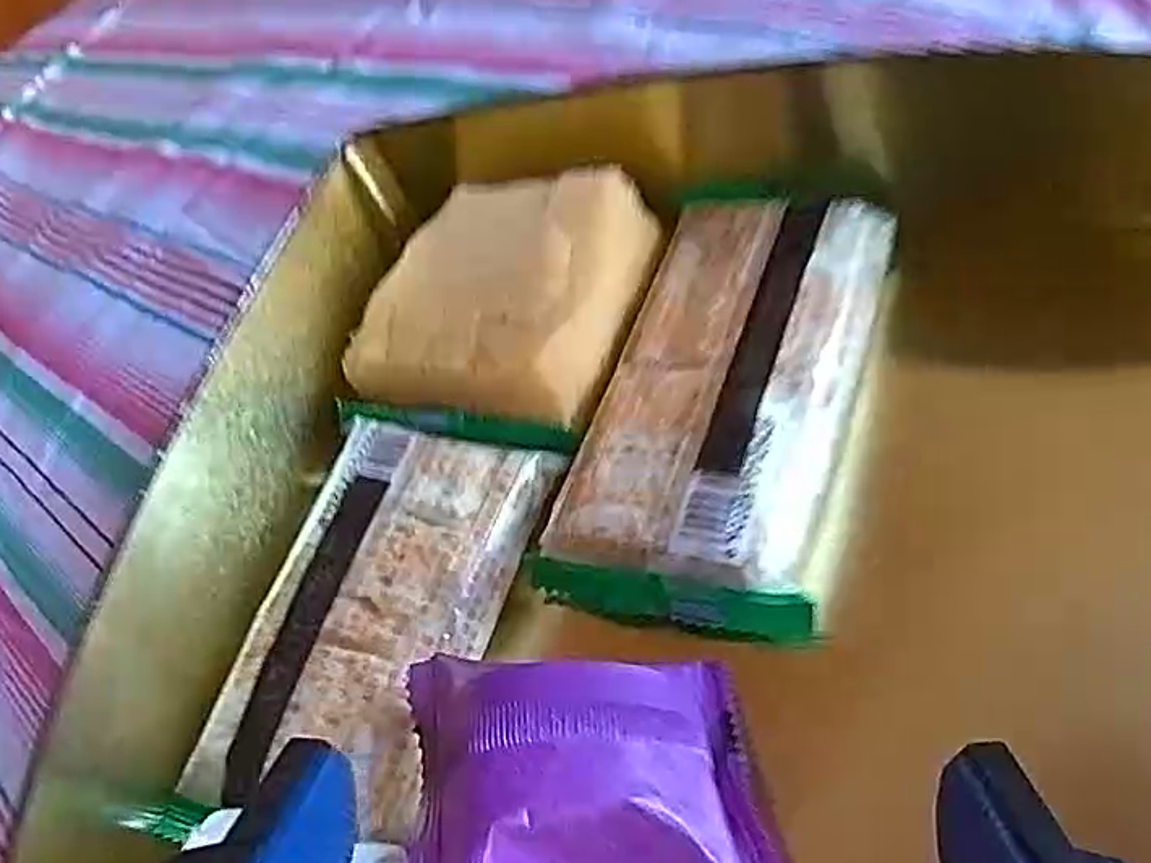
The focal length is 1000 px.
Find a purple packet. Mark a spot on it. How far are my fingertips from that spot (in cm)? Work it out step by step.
Where the fingertips would meet: pixel (651, 761), depth ≈ 12.9 cm
Purple packet: pixel (581, 789), depth ≈ 14.7 cm
Forward = object depth - fingertip depth = 14.7 - 12.9 = 1.8 cm
Right of the fingertips ≈ -1.0 cm
Down from the fingertips ≈ 0.9 cm
Total distance = sqrt(forward^2 + right^2 + down^2) = sqrt(1.8^2 + (-1.0)^2 + 0.9^2) = 2.2 cm
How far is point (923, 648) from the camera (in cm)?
18.2
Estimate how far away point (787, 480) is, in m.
0.187
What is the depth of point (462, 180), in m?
0.246
